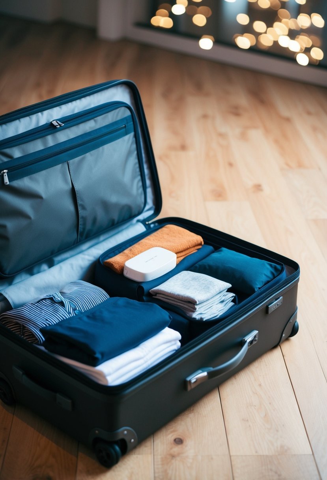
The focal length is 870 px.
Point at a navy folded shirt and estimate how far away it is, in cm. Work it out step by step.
Position in the image: (105, 330)
Endpoints: (43, 346), (168, 313)
Size in the image = sqrt((168 - 43)^2 + (346 - 313)^2) = 129 px
True size ≈ 26.9 cm
Depth = focal length * true size / size in the image = 870 * 26.9 / 129 = 181.4 cm
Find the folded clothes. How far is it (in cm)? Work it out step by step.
Position in the image: (131, 359)
Endpoints: (86, 375), (179, 342)
Size in the image = sqrt((179 - 86)^2 + (375 - 342)^2) = 99 px
True size ≈ 20.1 cm
Depth = focal length * true size / size in the image = 870 * 20.1 / 99 = 176.6 cm
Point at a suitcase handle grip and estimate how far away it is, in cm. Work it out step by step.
Position in the image: (222, 368)
Endpoints: (186, 389), (258, 335)
Size in the image = sqrt((258 - 186)^2 + (389 - 335)^2) = 90 px
True size ≈ 19.1 cm
Depth = focal length * true size / size in the image = 870 * 19.1 / 90 = 184.6 cm
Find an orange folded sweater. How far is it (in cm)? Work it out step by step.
Position in the image: (159, 239)
Endpoints: (103, 261), (199, 235)
Size in the image = sqrt((199 - 103)^2 + (261 - 235)^2) = 99 px
True size ≈ 25.1 cm
Depth = focal length * true size / size in the image = 870 * 25.1 / 99 = 220.6 cm
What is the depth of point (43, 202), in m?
2.001
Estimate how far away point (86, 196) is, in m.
2.102
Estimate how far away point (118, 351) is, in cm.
177.4
